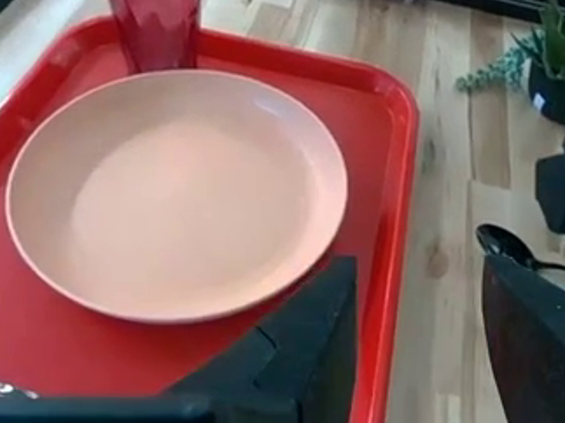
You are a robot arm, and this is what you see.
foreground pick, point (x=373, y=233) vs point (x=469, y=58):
Point (x=373, y=233).
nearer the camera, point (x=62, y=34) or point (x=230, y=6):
Point (x=62, y=34).
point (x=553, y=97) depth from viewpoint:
54.4 cm.
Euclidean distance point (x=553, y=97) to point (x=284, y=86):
27.8 cm.
